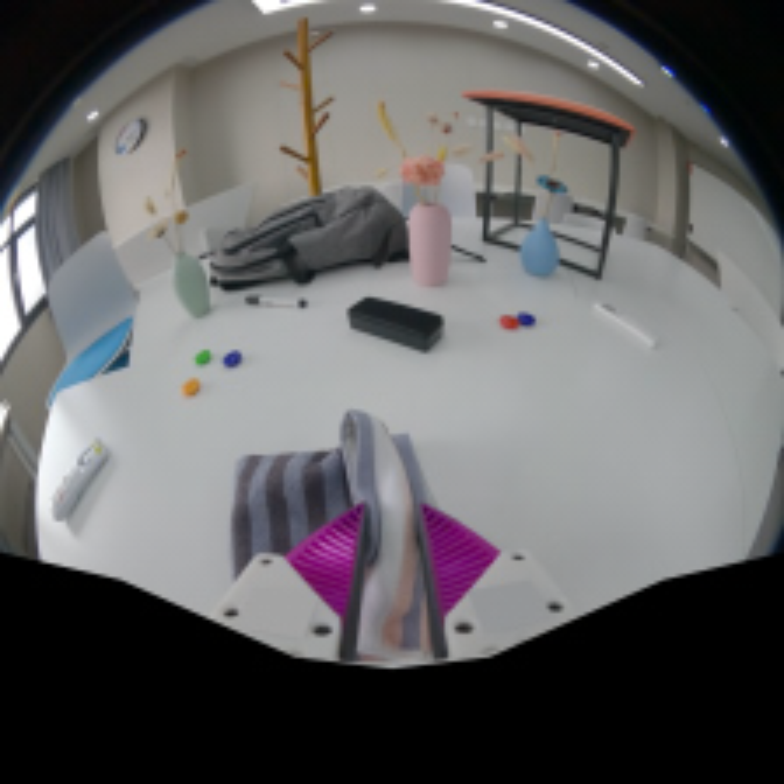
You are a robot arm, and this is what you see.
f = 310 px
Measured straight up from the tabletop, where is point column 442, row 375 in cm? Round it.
0
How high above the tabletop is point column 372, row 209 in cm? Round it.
13
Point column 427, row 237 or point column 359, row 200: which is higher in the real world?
point column 359, row 200
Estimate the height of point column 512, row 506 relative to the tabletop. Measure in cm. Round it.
0
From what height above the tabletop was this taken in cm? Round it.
24
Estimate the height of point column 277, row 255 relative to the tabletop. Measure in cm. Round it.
7
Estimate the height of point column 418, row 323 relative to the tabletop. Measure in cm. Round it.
3
